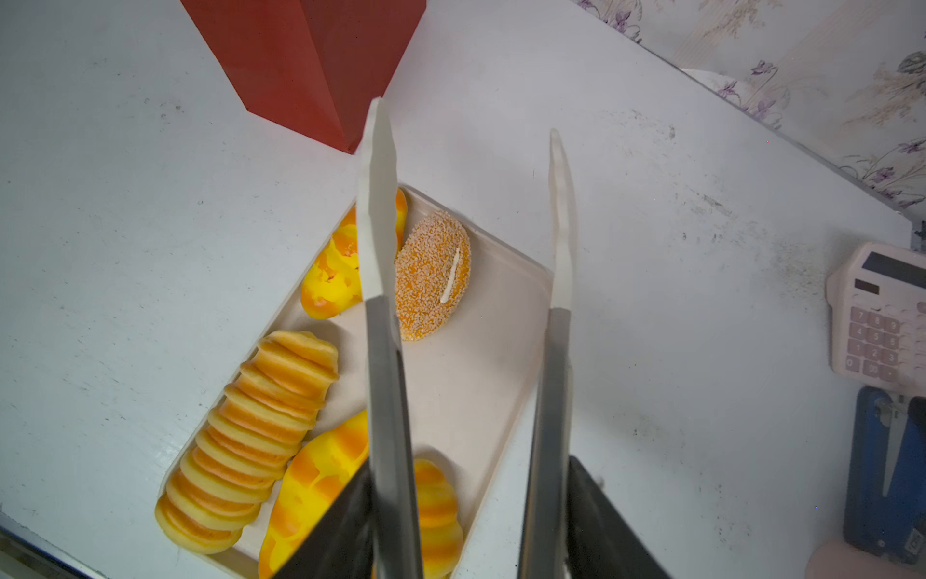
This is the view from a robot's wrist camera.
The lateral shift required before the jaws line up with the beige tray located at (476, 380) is 0.9 centimetres right.
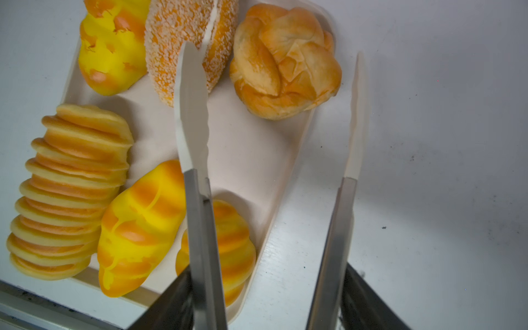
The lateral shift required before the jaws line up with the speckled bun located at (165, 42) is 7.4 centimetres left.
